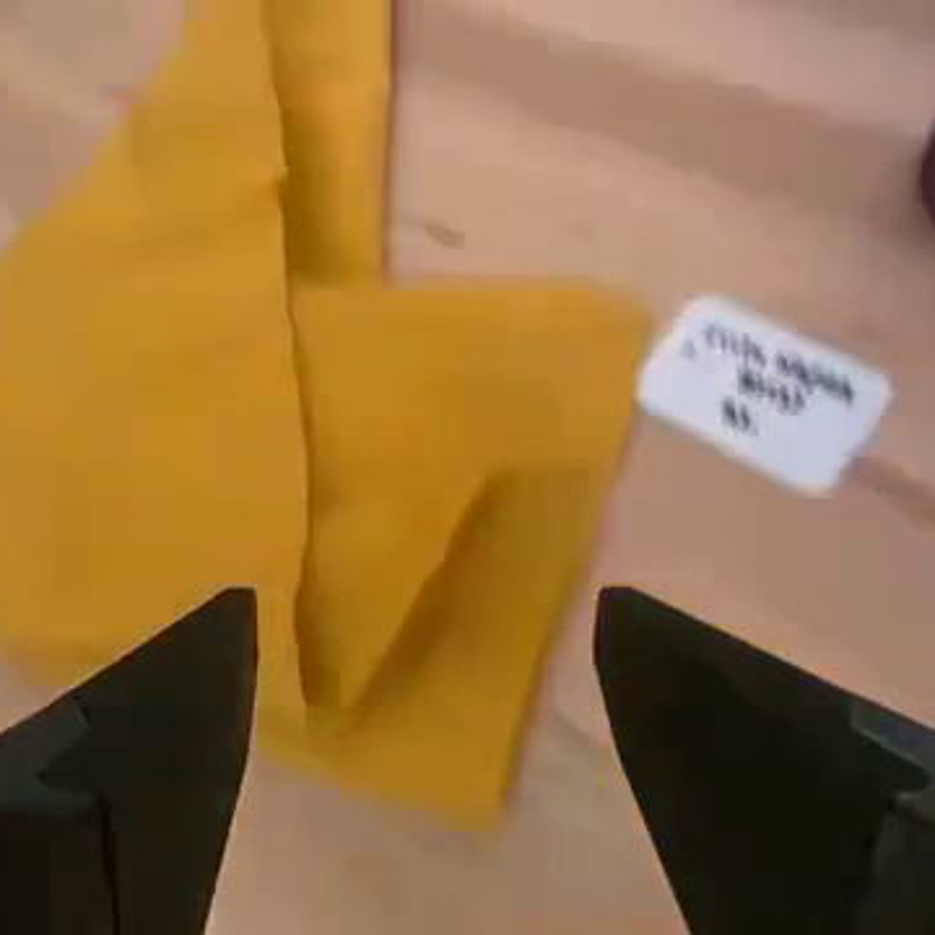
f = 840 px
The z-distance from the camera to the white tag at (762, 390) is 19.8 cm.
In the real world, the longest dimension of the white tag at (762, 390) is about 5.2 cm.
